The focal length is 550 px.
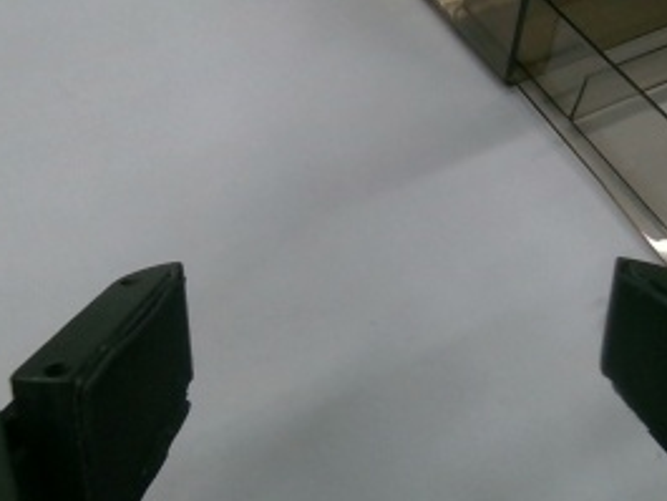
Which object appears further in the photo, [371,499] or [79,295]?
[79,295]

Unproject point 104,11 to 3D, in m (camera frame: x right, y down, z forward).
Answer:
(-0.096, -0.100, 0.230)

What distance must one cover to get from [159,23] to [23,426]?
19.6cm

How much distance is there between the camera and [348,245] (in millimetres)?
157

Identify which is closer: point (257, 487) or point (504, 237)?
point (257, 487)

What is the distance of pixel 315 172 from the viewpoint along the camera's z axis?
173 millimetres

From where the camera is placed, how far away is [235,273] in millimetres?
156

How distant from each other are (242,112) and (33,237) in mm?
78

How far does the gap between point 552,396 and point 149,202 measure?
5.07 inches

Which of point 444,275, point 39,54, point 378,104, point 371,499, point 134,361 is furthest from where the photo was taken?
point 39,54

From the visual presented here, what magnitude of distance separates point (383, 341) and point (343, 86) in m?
0.096

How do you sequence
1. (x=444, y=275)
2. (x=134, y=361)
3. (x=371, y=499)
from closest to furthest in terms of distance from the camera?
(x=134, y=361) < (x=371, y=499) < (x=444, y=275)

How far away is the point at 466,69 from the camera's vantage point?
7.50 inches

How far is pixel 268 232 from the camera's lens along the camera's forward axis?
16.3 cm

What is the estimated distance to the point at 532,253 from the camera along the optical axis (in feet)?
0.493

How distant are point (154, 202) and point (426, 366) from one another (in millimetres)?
98

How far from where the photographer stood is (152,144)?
18.7 cm

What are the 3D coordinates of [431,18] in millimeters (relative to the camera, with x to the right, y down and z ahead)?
(37, -87, 206)

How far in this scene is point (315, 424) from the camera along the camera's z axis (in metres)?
0.132

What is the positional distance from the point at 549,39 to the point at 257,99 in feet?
0.321

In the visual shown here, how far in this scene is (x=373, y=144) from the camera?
0.176m

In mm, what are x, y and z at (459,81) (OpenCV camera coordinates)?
(43, -58, 188)
